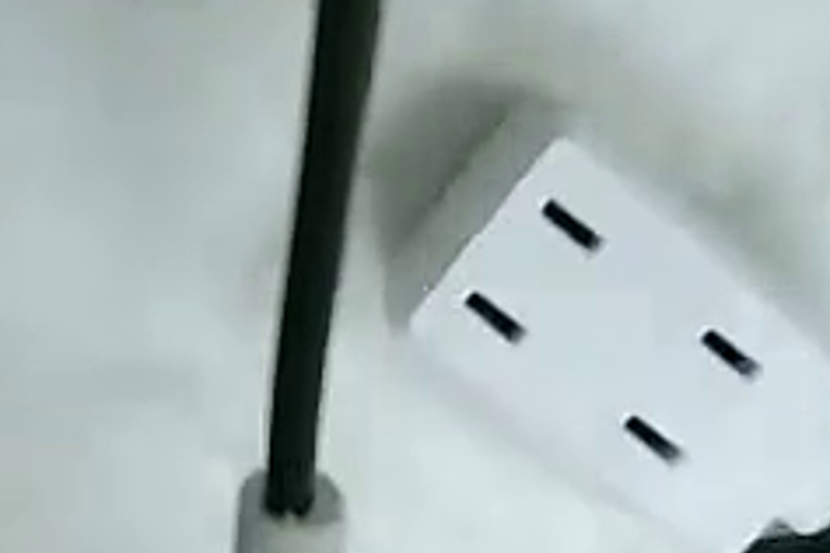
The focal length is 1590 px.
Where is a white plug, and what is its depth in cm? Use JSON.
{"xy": [583, 306], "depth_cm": 16.5}
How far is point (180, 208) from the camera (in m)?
0.176
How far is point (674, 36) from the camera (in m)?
0.170
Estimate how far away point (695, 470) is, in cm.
17.1
